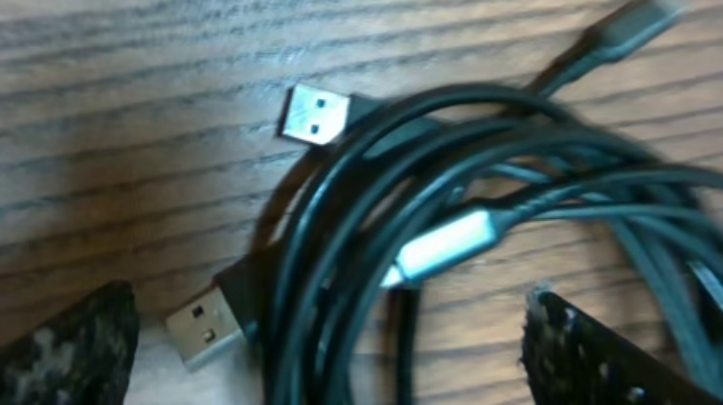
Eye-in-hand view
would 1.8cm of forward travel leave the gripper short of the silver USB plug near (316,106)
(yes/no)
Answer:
Yes.
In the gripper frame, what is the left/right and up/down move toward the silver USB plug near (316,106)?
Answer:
Left by 0.4cm, up by 2.5cm.
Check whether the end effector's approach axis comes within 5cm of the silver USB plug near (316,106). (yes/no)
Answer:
Yes.
